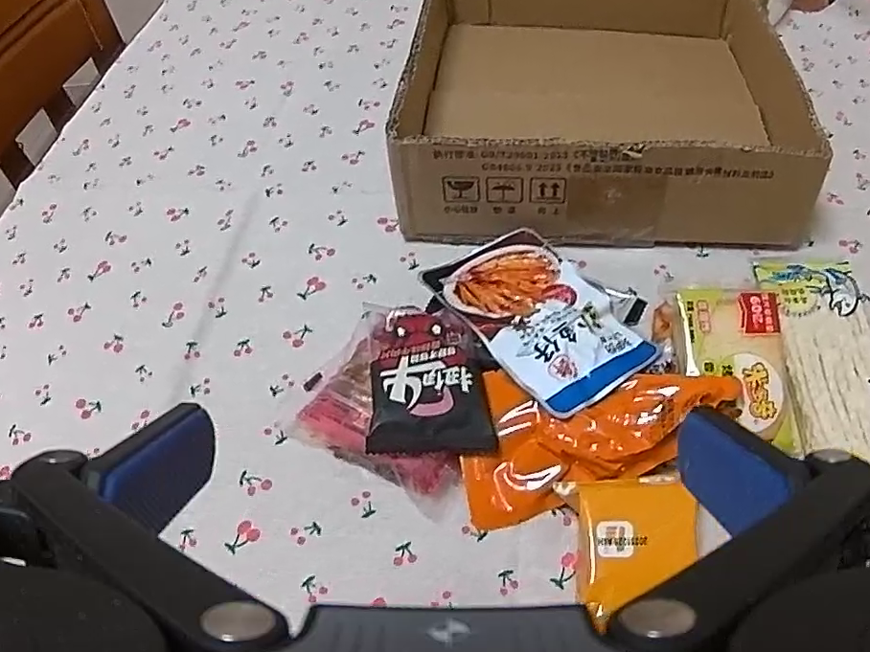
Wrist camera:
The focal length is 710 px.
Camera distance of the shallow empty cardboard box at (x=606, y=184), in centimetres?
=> Looks like 38.4 centimetres.
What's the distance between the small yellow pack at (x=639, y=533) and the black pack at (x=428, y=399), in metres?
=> Close to 0.110 metres.
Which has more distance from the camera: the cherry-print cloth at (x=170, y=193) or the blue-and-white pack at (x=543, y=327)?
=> The cherry-print cloth is further away.
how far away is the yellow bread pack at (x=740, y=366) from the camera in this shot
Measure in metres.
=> That's 0.323 metres.
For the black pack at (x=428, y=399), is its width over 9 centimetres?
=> No.
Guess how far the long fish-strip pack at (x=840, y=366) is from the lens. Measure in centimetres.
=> About 34.0 centimetres from the camera.
